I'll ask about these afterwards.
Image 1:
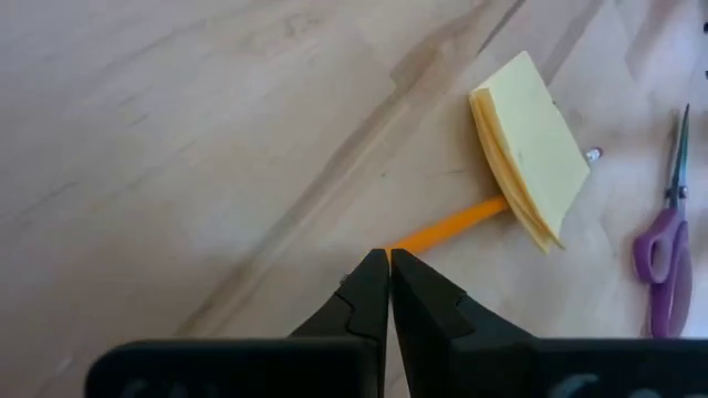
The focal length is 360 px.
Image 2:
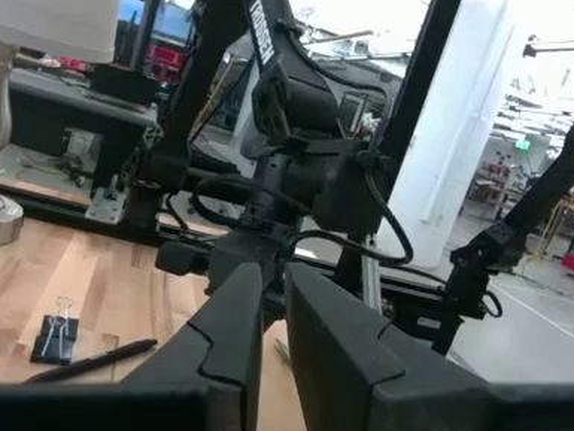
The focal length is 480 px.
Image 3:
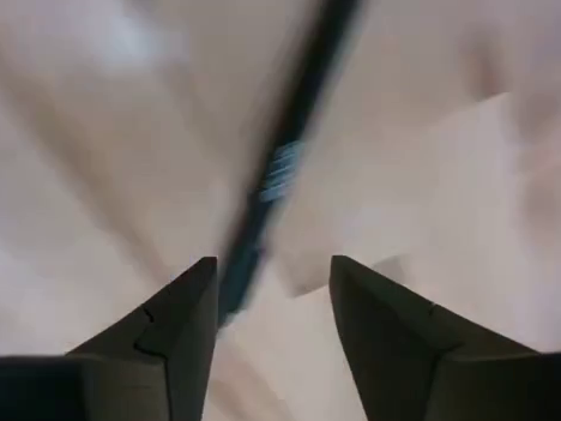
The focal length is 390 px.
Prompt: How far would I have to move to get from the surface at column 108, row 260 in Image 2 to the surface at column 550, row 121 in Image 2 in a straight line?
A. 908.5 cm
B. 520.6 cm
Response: B

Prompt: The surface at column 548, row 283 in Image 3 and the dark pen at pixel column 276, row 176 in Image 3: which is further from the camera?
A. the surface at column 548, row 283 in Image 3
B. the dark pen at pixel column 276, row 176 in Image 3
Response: A

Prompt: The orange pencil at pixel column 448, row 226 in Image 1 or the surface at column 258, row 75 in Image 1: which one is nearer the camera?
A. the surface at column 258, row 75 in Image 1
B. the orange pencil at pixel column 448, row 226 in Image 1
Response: A

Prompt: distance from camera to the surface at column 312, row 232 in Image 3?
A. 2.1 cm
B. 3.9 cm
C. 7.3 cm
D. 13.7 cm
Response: D

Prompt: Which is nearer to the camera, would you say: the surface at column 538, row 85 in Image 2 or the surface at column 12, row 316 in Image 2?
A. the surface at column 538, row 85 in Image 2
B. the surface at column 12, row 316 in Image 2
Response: B

